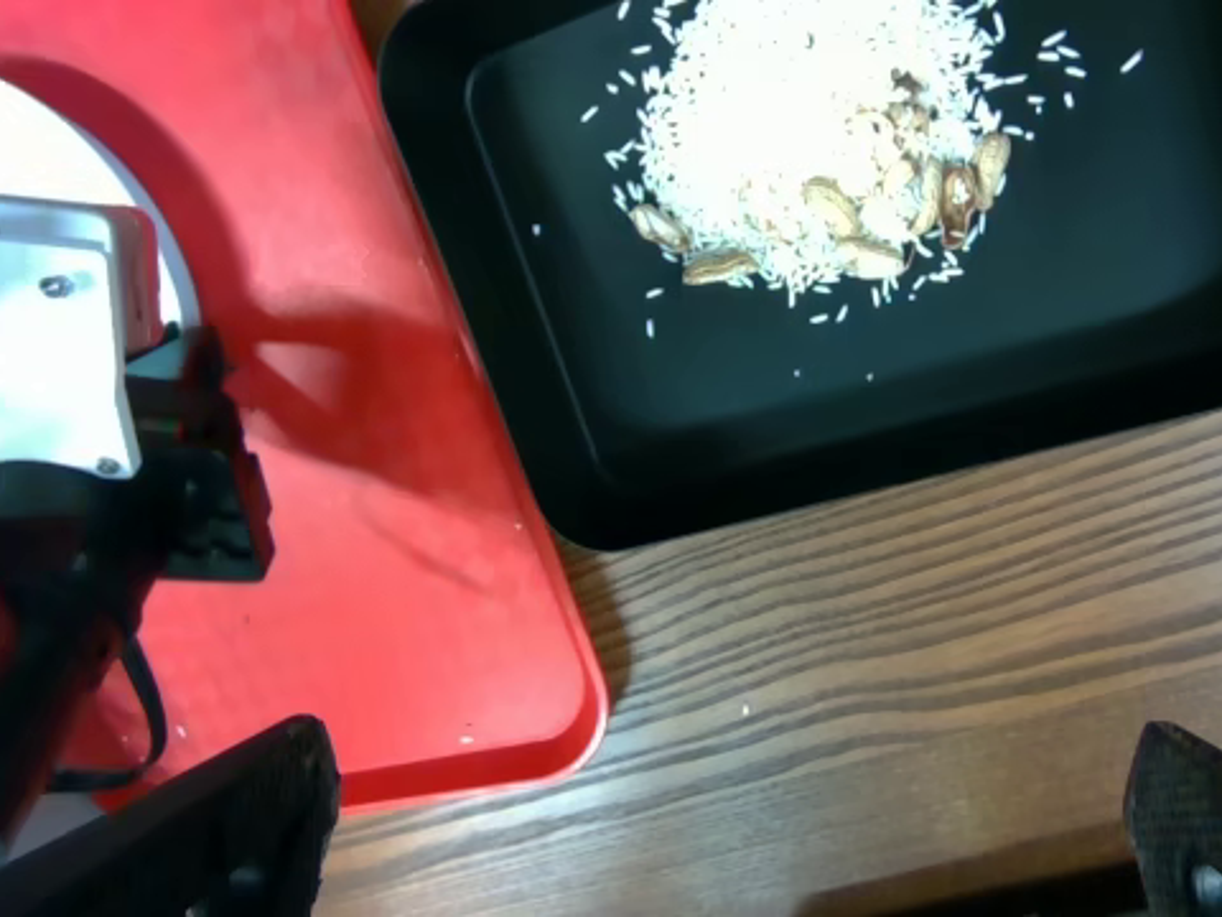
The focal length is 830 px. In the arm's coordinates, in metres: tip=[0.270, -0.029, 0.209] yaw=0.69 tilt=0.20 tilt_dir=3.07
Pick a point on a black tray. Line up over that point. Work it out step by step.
Black tray: pixel (1177, 289)
Where the gripper would land: (820, 383)
Gap right in the image ≈ 0.116 m
Gap up in the image ≈ 0.037 m
Image right, in the arm's axes = (cos(yaw), sin(yaw)) = (cos(0.69), sin(0.69)) = (0.771, 0.637)
Image up, in the arm's axes = (-sin(yaw), cos(yaw)) = (-0.637, 0.771)
Move = gap right × image right + gap up × image up = 0.116 × (0.771, 0.637) + 0.037 × (-0.637, 0.771) = (0.066, 0.102) m
New position = tip + move = (0.270, -0.029) + (0.066, 0.102) = (0.336, 0.073) m
Distance to move = √(0.066² + 0.102²) = 0.121 m
Already lined up (within 0.02 m)? 0.121 ≥ 0.02, so no
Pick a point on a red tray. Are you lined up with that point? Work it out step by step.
Red tray: pixel (408, 635)
Where the gripper would land: (820, 383)
Gap right in the image ≈ -0.178 m
Gap up in the image ≈ -0.123 m
Image right, in the arm's axes = (cos(yaw), sin(yaw)) = (cos(0.69), sin(0.69)) = (0.771, 0.637)
Image up, in the arm's axes = (-sin(yaw), cos(yaw)) = (-0.637, 0.771)
Move = gap right × image right + gap up × image up = -0.178 × (0.771, 0.637) + (-0.123) × (-0.637, 0.771) = (-0.059, -0.208) m
New position = tip + move = (0.270, -0.029) + (-0.059, -0.208) = (0.211, -0.237) m
Distance to move = √((-0.059)² + (-0.208)²) = 0.216 m
Lined up (within 0.02 m)? 0.216 ≥ 0.02, so no
